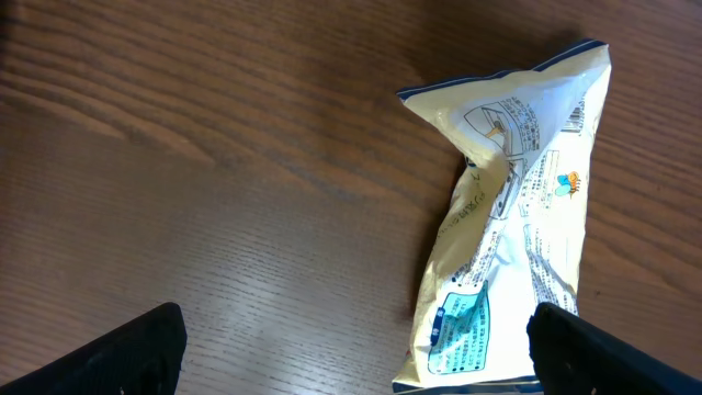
Estimate depth: pixel x=91, y=82. [millimetres] Return JSON. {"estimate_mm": 232}
How far from the camera would you say pixel x=94, y=24 is in millimetres? Return JSON. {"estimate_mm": 229}
What depth would a depth sensor at the camera report for pixel x=329, y=347 in millimetres? Return JSON. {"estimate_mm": 255}
Which is at less depth: pixel x=657, y=262 or pixel x=529, y=230? Return JSON. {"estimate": "pixel x=529, y=230"}
What depth would a depth sensor at the camera report for pixel x=297, y=27 in millimetres? Return JSON. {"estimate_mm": 237}
I need to know: is pixel x=395, y=70 over 310 millimeters from the camera? Return JSON. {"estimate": false}
